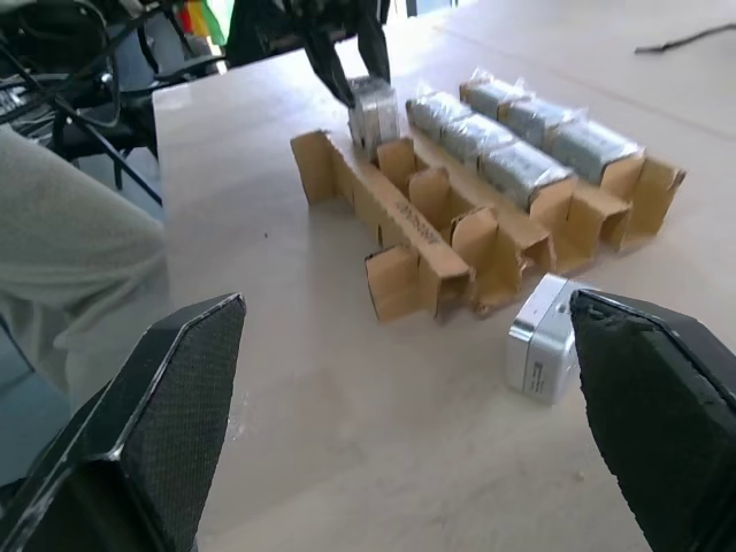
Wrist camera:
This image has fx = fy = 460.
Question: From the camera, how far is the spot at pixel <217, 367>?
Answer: 8.4 centimeters

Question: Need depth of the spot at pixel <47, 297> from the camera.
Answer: 61.0 centimeters

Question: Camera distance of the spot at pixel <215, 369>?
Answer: 8.3 centimeters

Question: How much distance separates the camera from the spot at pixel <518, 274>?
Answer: 22.6 centimeters

